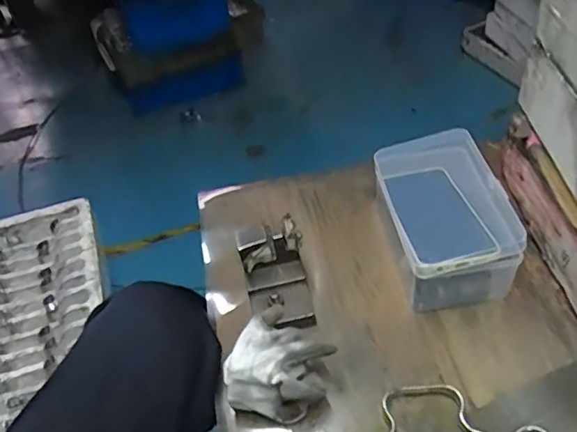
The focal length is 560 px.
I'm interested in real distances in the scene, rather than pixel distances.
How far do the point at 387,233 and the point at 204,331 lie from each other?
9.71 inches

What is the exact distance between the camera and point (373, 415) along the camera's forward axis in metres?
0.50

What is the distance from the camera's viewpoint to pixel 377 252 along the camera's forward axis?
25.22 inches

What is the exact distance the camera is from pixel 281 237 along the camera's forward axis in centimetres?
58.0

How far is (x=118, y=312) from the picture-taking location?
20.12 inches

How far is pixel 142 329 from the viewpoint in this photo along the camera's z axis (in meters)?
0.51

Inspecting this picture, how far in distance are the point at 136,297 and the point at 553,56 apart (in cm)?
46.8

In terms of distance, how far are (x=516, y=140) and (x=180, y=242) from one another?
1189mm

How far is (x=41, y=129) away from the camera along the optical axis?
2.25 metres

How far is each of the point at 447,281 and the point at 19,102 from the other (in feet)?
7.55

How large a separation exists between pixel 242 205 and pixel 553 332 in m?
0.39

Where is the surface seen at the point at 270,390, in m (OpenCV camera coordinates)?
(-0.016, 0.153, 0.490)

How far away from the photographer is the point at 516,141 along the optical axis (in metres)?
0.65

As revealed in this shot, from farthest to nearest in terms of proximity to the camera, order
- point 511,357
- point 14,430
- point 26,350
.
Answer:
point 26,350 → point 511,357 → point 14,430

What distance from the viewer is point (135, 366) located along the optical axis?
0.50m

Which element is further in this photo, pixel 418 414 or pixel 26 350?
pixel 26 350

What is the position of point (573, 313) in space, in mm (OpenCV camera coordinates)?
(289, 98, 567)

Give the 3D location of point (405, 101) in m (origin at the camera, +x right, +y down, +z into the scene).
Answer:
(0.472, -0.461, 2.251)

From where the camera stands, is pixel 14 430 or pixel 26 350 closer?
pixel 14 430

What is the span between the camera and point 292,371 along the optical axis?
484 millimetres

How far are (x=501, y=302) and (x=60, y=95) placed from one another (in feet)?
7.36

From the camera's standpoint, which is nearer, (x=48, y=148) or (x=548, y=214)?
(x=548, y=214)

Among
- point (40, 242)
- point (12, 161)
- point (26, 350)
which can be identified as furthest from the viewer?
point (12, 161)
